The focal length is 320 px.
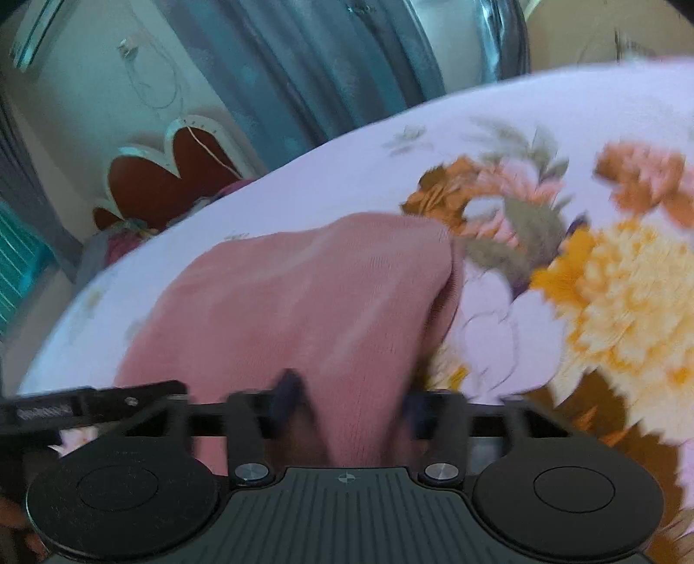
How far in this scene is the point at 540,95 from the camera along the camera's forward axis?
26.6 cm

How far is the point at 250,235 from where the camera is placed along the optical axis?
0.350 meters

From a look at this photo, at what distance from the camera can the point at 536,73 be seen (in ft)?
2.554

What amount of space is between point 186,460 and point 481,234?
0.658ft

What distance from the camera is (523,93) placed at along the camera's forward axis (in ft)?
0.930

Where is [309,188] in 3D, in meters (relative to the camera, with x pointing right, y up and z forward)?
(-0.039, 0.129, 0.356)

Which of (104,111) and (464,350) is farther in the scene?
(104,111)

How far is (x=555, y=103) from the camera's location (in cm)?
24.3

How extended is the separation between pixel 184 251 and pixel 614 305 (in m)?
0.503

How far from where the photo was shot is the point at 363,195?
0.288 metres

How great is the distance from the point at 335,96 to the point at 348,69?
0.125m

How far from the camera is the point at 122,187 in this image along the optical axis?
4.925ft

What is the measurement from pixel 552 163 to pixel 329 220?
0.201m

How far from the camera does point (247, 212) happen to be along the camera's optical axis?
40.9cm

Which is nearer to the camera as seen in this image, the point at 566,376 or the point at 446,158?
the point at 566,376

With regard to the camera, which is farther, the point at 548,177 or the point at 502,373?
the point at 548,177

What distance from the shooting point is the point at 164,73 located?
1041 millimetres

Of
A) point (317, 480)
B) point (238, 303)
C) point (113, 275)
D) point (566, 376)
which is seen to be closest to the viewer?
point (317, 480)

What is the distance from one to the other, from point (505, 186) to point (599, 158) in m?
0.090

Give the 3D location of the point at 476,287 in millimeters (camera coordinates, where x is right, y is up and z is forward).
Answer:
(75, 7, 170)

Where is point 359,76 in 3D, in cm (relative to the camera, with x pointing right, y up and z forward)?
(5.8, 80.6, 96.1)

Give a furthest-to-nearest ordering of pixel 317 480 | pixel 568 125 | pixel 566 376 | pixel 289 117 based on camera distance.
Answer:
pixel 289 117 → pixel 568 125 → pixel 566 376 → pixel 317 480

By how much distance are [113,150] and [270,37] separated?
118.8 centimetres
